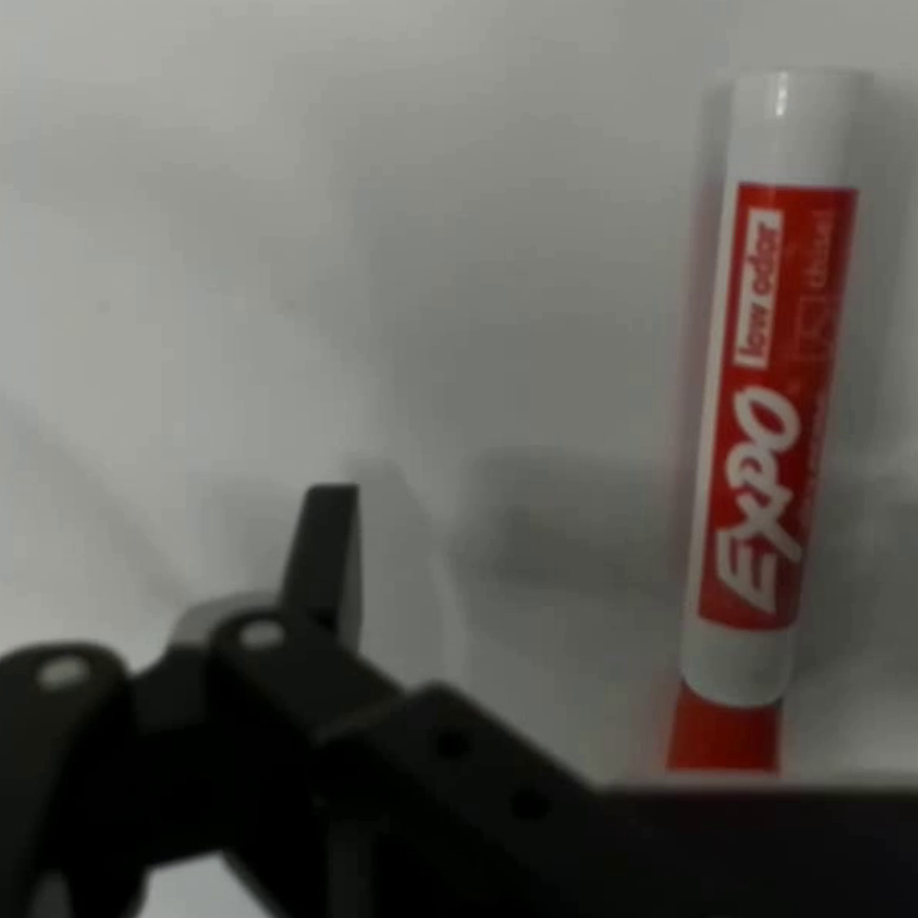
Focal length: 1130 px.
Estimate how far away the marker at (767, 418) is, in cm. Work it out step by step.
Actual span ≈ 1.6 cm
Edges: (703, 412), (824, 425)
Apparent span = √((824 − 703)² + (425 − 412)²) = 122 px
Distance = focal length × actual span / apparent span = 1130 × 1.6 / 122 = 14.8 cm
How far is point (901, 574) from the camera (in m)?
0.178
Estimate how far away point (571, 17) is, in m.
0.158
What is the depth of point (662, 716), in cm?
18.5
